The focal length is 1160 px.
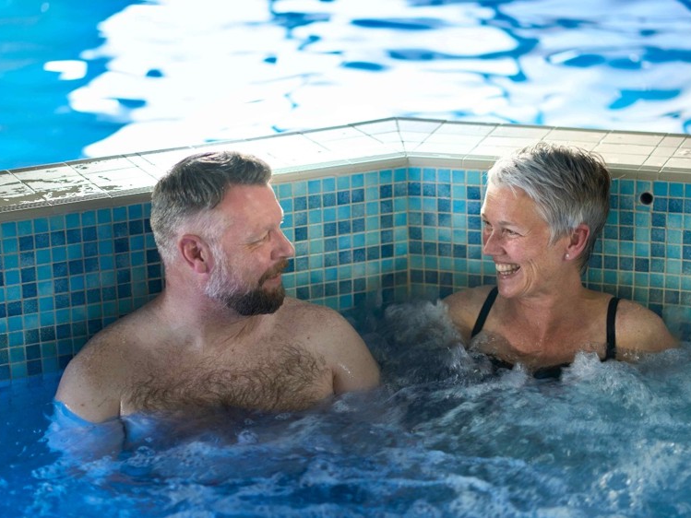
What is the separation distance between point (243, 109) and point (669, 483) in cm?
430

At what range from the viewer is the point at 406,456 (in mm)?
3355

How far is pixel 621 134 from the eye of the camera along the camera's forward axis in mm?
4420

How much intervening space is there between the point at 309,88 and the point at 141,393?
4131 millimetres

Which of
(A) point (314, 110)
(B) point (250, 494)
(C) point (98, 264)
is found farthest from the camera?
(A) point (314, 110)

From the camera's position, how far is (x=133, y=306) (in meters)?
3.87

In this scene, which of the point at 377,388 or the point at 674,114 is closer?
the point at 377,388

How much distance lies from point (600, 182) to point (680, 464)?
909 mm

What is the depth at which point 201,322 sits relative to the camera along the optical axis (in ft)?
11.5

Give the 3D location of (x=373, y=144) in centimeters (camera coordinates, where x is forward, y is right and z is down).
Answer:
(440, 10, -44)

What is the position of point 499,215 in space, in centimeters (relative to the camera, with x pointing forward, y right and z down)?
(362, 48, -14)

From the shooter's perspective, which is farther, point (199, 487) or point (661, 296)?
point (661, 296)

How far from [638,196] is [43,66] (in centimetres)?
507

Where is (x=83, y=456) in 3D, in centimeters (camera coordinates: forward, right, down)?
(335, -75, 57)

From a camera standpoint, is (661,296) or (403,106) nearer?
(661,296)

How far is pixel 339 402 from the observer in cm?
363

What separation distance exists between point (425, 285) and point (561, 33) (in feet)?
14.9

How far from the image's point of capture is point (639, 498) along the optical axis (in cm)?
312

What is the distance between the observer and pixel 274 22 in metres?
8.71

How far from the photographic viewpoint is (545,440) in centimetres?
343

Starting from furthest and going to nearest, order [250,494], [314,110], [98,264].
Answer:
[314,110]
[98,264]
[250,494]

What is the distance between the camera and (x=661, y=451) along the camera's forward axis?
334 centimetres

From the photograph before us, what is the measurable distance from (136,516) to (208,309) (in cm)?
68
